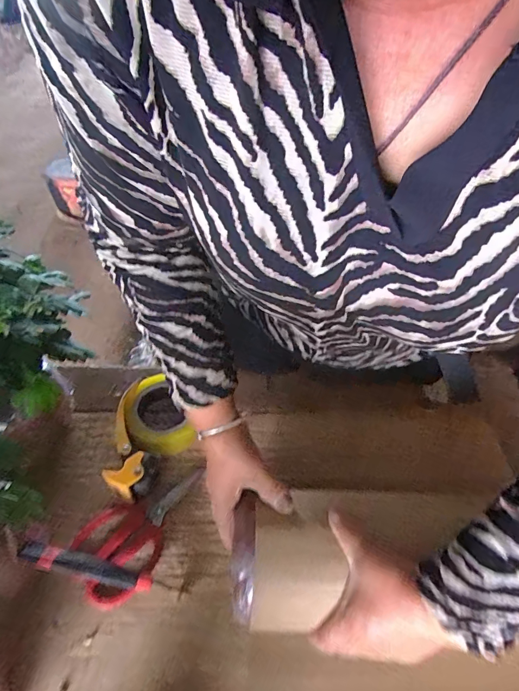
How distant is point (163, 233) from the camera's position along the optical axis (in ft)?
1.076

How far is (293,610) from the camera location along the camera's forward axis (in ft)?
1.210

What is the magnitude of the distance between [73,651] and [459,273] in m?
0.515

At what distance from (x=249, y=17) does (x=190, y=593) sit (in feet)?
1.697

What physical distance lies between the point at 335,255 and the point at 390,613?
0.960 ft

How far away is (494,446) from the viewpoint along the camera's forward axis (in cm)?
60.0

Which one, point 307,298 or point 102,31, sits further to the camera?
point 307,298

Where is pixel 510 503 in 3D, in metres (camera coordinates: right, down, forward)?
(0.184, 0.115, 0.284)

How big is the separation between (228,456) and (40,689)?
29.8 cm

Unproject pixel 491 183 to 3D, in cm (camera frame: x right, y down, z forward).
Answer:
(9.5, -6.7, 16.0)

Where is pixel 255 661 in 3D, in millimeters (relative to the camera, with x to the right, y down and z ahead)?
(-4, 341, 419)

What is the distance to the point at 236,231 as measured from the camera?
9.07 inches

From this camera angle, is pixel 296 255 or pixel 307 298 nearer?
pixel 296 255

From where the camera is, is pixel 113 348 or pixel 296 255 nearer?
pixel 296 255

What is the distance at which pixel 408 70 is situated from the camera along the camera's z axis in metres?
0.163

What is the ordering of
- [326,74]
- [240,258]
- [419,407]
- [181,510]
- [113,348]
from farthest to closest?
1. [113,348]
2. [419,407]
3. [181,510]
4. [240,258]
5. [326,74]

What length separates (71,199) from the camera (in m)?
2.015

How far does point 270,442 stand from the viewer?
0.589 meters

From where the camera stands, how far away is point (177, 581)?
1.497 feet

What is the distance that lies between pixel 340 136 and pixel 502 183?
0.071 m

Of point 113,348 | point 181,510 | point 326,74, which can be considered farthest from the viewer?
point 113,348

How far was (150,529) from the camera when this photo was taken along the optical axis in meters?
0.488

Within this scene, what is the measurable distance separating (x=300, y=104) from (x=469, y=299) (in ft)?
0.425
